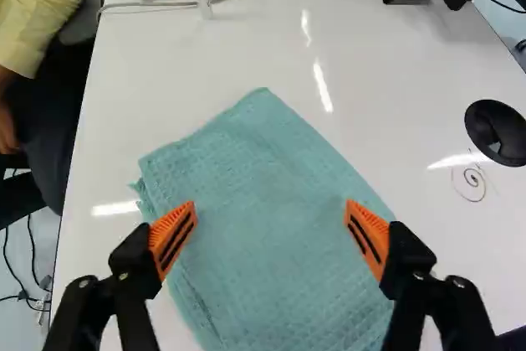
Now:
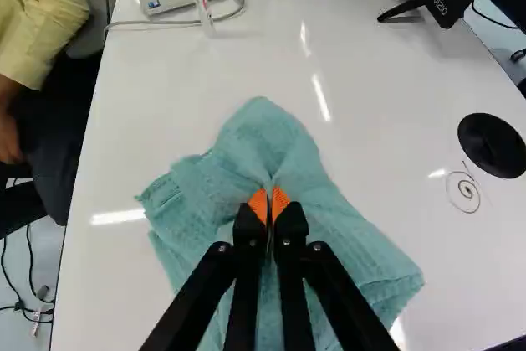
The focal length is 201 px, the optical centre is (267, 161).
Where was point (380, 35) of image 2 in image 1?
[384, 18]
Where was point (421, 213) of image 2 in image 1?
[424, 202]
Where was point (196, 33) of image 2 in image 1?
[193, 15]
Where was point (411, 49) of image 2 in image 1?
[418, 32]
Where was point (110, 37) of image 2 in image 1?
[104, 20]
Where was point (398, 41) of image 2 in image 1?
[404, 24]
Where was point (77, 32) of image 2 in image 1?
[70, 17]
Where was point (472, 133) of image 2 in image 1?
[478, 120]
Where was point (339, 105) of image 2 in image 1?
[342, 92]
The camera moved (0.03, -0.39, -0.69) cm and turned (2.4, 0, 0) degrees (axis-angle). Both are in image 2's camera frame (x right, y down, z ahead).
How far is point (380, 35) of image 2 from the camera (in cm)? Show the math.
Match in image 1: (384, 18)
Lens distortion: small
With the camera's turn undone = (384, 18) rotated by (-2.4, 0, 0) degrees = (381, 30)
Disparity in y = 30 - 35 = -5 px, too small to triangulate
Depth ≈ 31.5 cm
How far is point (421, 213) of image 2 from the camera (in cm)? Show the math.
Match in image 1: (424, 202)
Lens distortion: small
With the camera's turn undone = (424, 202) rotated by (-2.4, 0, 0) degrees = (425, 211)
Disparity in x = 425 - 421 = 4 px, too small to triangulate
Depth ≈ 21.2 cm
